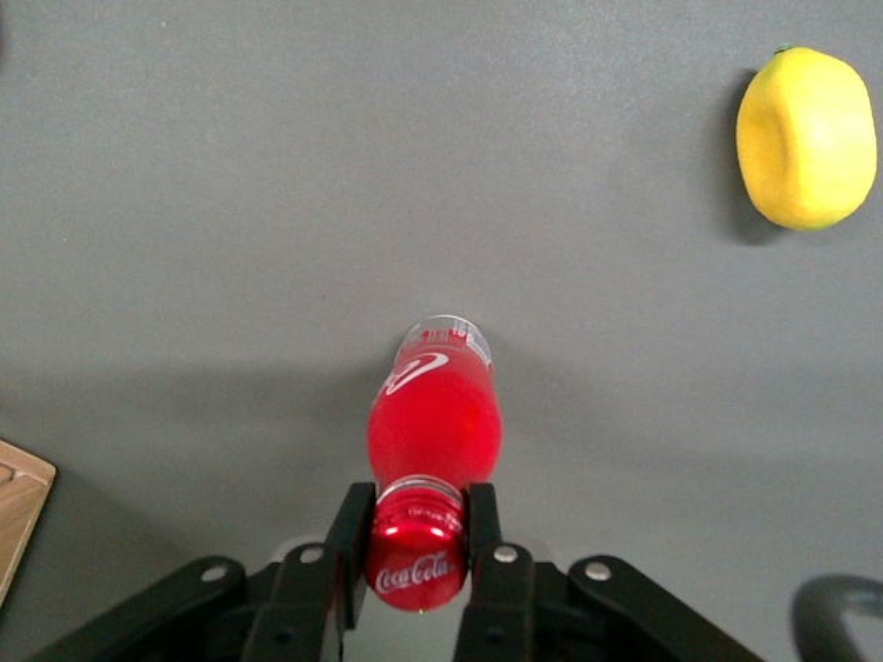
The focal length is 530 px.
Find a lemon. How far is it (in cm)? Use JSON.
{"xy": [806, 137], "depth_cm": 23.9}
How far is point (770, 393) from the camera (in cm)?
31.3
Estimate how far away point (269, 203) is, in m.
0.289
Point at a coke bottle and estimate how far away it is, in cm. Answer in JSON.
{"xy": [429, 422], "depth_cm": 17.4}
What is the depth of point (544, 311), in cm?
30.2
